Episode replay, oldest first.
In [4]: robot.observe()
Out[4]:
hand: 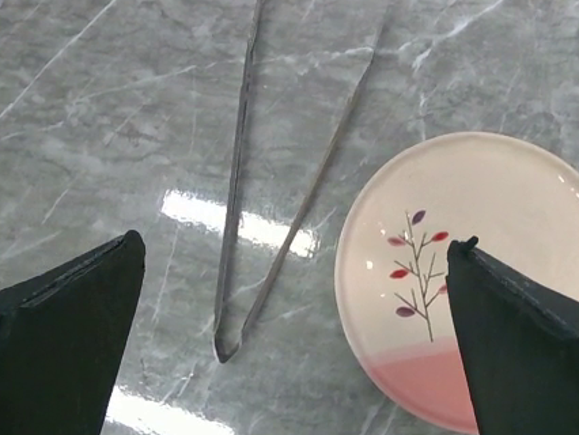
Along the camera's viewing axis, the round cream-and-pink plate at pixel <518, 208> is 379 mm out.
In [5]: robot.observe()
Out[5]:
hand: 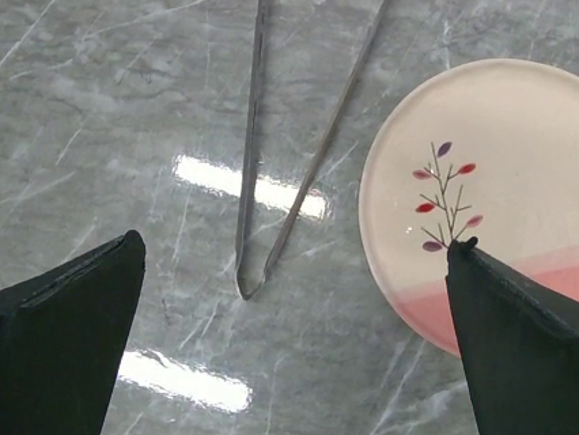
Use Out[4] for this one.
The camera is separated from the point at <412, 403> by 364 mm.
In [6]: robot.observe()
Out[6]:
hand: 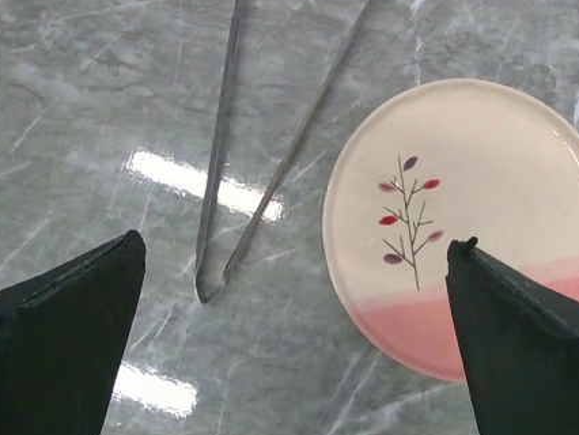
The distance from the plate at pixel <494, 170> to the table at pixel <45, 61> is 321 mm.
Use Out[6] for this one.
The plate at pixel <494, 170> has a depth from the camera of 371 mm.
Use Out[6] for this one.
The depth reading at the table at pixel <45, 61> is 364 mm.
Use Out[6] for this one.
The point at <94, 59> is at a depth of 366 mm.
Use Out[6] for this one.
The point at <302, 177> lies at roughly 371 mm from the camera.
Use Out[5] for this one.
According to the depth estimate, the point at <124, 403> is 367 mm from the camera.
